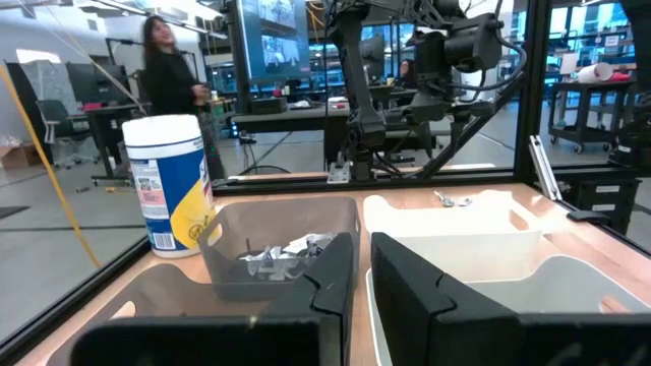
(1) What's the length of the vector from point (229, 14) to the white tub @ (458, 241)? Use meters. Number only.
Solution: 1.020
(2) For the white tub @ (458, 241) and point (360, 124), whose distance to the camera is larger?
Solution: point (360, 124)
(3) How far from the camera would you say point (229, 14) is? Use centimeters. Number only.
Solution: 104.1
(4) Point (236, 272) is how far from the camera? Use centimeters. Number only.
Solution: 38.0
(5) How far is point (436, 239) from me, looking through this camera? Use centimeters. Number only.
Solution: 35.7
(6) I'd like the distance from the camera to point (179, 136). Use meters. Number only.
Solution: 0.461
